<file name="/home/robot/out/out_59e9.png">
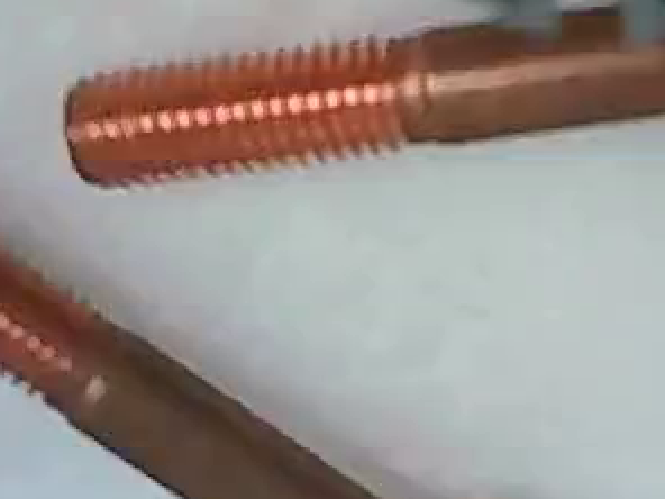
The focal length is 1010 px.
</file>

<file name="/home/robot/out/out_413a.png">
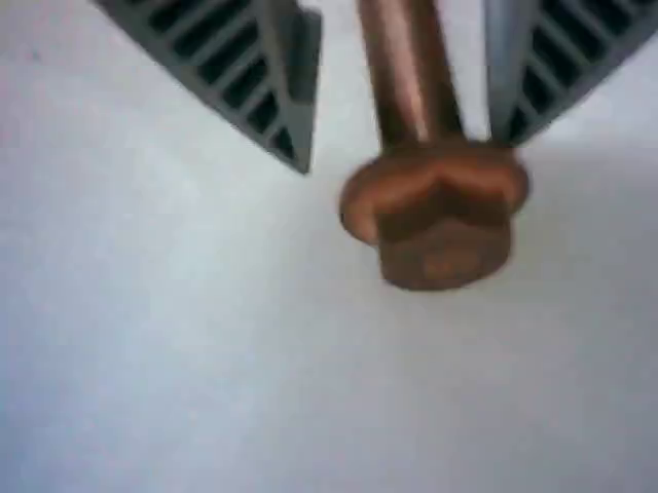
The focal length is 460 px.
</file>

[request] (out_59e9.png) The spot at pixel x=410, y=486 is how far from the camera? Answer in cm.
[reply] 16.2
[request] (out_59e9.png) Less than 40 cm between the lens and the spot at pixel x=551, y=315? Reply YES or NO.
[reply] YES
